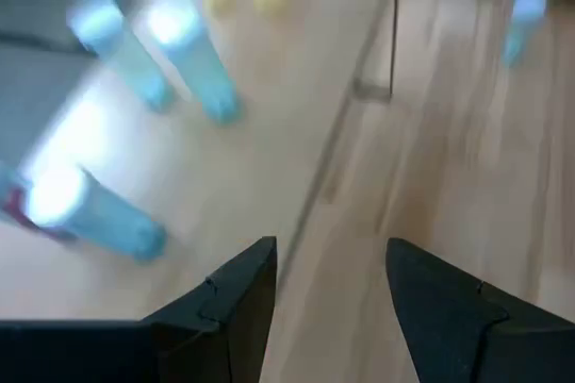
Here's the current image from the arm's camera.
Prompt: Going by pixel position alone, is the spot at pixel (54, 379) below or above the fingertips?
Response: Below.

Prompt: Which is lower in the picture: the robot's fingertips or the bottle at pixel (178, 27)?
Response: The robot's fingertips.

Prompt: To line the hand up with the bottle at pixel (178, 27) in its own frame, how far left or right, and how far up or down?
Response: 0.072 meters left and 0.075 meters up.

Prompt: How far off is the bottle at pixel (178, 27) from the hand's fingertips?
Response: Approximately 0.134 meters.

